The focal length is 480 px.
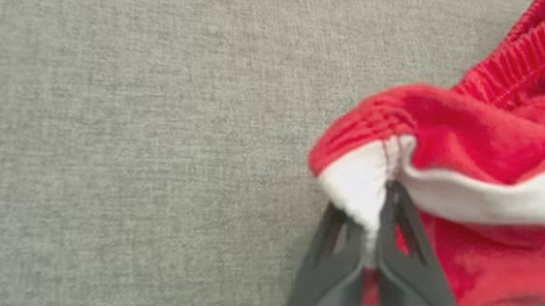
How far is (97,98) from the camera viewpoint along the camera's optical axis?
0.14 m

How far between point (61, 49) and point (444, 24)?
0.14m

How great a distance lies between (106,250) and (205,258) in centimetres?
2.4

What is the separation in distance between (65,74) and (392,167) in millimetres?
99

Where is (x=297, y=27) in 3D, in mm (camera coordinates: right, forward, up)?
(9, 170, 45)

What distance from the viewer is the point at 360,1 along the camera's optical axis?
0.603 feet

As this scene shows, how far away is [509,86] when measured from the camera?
0.15 m

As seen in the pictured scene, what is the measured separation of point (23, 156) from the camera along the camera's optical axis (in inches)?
5.14

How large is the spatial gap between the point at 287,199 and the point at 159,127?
0.136 ft

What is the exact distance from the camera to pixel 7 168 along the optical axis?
0.422 ft

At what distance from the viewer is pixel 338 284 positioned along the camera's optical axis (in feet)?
0.24

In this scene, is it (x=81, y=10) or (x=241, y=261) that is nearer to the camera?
(x=241, y=261)

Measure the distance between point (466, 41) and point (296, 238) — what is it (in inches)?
4.52

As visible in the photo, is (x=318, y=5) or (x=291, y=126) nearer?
(x=291, y=126)

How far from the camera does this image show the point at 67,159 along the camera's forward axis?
132 mm

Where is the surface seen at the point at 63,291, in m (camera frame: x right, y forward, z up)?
(-0.048, 0.118, -0.033)

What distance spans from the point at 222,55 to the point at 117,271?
0.07 metres

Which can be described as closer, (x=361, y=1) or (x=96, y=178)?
(x=96, y=178)

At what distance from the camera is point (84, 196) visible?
0.13m

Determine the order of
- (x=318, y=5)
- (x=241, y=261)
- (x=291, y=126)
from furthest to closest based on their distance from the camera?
(x=318, y=5)
(x=291, y=126)
(x=241, y=261)

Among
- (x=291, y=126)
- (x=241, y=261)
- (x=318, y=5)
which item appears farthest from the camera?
(x=318, y=5)

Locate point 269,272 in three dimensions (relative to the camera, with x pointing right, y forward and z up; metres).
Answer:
(-0.001, 0.129, -0.032)

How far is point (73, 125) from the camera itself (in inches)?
5.39
